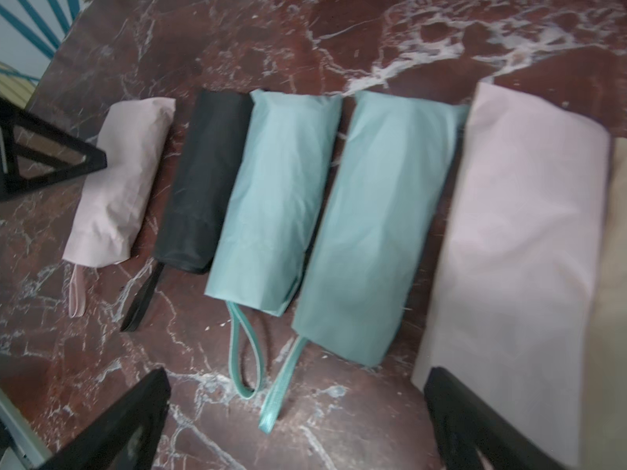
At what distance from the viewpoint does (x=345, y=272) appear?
15.8 centimetres

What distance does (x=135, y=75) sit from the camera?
339 millimetres

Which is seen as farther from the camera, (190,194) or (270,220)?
(190,194)

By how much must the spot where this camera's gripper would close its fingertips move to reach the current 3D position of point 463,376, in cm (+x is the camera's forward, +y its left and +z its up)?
(4.0, -7.9, -1.5)

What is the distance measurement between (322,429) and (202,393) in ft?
0.328

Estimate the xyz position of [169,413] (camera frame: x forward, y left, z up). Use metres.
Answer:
(0.213, 0.120, -0.138)

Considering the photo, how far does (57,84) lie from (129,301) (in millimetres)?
394

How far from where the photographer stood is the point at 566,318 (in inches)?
5.09

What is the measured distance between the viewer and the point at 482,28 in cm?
22.3

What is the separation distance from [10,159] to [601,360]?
36.2cm

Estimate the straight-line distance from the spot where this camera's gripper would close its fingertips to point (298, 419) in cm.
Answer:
11.7

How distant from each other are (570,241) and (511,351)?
0.059m

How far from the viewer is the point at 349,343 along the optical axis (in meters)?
0.142

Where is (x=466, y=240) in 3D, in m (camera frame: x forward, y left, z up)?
(0.153, -0.084, -0.003)

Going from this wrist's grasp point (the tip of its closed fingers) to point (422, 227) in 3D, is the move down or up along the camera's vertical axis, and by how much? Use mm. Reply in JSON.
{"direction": "up", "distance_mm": 54}

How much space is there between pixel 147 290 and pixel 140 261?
43 mm

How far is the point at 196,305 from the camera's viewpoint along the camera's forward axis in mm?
231

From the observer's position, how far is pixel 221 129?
8.82 inches

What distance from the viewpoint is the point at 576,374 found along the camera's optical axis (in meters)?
0.122

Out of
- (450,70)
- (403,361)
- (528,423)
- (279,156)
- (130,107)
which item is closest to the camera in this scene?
(528,423)

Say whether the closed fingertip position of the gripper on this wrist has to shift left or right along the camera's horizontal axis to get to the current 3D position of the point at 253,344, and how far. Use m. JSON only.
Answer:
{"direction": "left", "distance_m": 0.039}

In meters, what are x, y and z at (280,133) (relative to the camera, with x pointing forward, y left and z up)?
(0.205, 0.027, 0.074)

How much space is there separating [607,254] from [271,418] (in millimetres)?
200

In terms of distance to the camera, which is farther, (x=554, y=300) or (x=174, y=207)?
(x=174, y=207)

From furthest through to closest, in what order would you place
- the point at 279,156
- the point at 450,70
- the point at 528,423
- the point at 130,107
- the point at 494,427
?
1. the point at 130,107
2. the point at 450,70
3. the point at 279,156
4. the point at 528,423
5. the point at 494,427

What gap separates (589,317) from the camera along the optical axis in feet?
0.436
